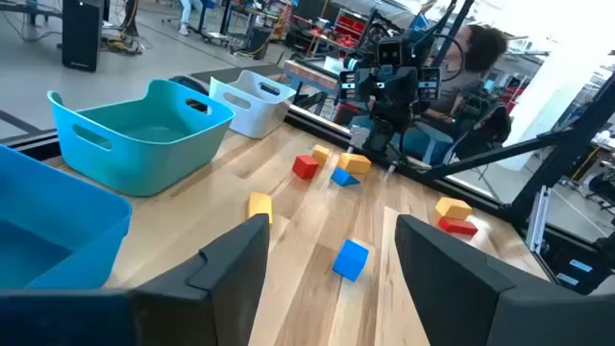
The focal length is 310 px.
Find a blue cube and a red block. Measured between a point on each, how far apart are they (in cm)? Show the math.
Blue cube: at (349, 264), depth ≈ 35.6 cm
Red block: at (457, 226), depth ≈ 57.5 cm
Gap in the image plane ≈ 23.0 cm
Depth gap = 57.5 − 35.6 = 21.9 cm
Total distance = √(gap in the image plane² + depth gap²) = √(23.0² + 21.9²) = 31.8 cm
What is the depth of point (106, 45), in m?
3.332
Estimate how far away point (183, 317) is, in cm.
4.8
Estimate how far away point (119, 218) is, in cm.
24.7
